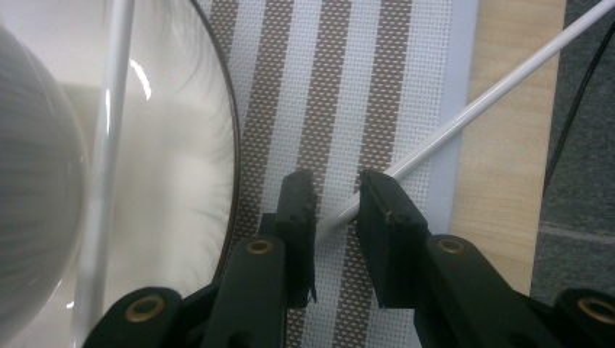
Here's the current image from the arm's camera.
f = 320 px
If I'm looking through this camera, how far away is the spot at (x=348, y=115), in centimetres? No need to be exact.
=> It's roughly 12 cm from the lens.
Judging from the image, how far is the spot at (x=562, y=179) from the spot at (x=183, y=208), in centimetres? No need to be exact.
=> My estimate is 85 cm.
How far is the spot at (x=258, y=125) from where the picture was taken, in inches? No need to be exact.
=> Depth: 5 in.
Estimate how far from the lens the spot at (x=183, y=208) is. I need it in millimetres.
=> 115 mm, roughly.
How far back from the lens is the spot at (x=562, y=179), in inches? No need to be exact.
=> Around 27 in.
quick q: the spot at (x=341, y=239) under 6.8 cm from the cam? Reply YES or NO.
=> NO
